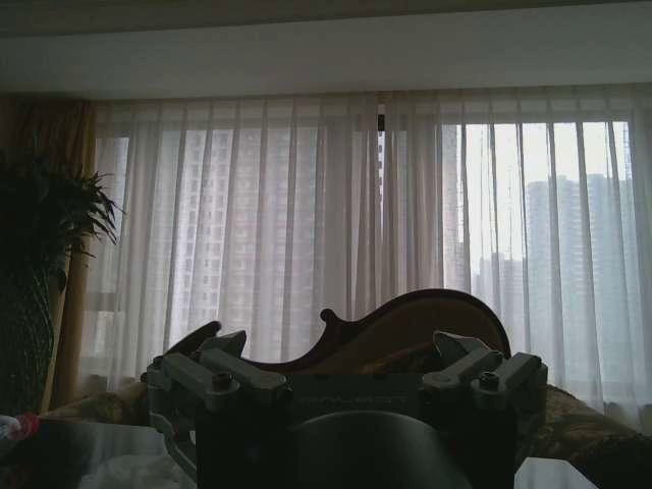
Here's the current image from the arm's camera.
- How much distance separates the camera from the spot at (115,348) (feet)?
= 8.5
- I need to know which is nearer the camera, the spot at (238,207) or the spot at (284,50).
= spot at (284,50)
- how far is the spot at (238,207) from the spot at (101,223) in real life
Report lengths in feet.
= 2.6
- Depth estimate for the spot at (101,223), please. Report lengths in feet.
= 7.3
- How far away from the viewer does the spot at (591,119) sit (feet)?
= 8.0
